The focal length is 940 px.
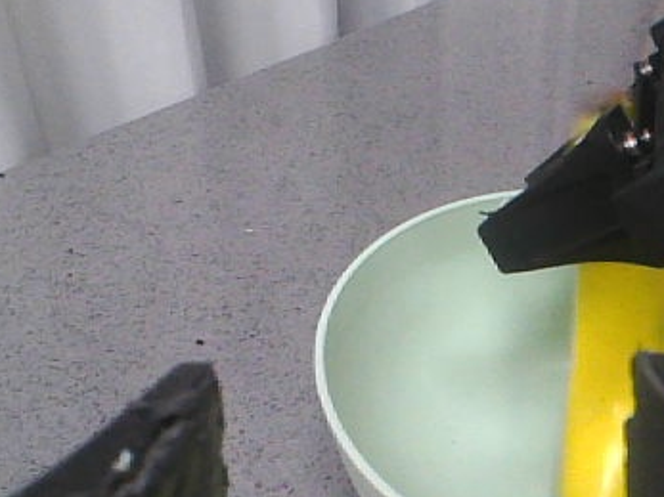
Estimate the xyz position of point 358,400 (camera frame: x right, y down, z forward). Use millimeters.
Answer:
(11, 60, 375)

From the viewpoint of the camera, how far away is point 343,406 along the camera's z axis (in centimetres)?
35.4

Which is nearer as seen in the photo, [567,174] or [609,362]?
[567,174]

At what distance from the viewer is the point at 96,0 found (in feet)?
2.141

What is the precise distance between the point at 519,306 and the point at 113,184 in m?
0.290

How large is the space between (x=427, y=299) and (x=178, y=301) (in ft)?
0.519

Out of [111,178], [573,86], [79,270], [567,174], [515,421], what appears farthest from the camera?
[573,86]

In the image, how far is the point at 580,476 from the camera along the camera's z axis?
0.355m

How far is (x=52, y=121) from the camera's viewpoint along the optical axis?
0.682 meters

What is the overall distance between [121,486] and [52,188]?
0.547 meters

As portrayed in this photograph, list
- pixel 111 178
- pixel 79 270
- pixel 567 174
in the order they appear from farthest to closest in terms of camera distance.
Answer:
pixel 111 178 > pixel 79 270 > pixel 567 174

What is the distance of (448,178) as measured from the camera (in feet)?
1.985

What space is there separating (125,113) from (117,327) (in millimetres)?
254

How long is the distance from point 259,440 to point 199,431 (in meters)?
0.343

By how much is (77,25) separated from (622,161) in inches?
18.33

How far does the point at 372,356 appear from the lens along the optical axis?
0.391m

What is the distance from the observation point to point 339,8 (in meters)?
0.794

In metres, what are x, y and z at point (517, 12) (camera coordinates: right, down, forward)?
(0.161, -0.206, 0.804)

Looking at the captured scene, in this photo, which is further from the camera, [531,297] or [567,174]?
[531,297]

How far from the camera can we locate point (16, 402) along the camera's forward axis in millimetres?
464

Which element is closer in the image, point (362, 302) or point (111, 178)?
point (362, 302)

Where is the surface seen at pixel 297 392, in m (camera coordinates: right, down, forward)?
(-0.016, 0.069, 0.460)

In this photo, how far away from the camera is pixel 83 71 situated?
2.217 feet
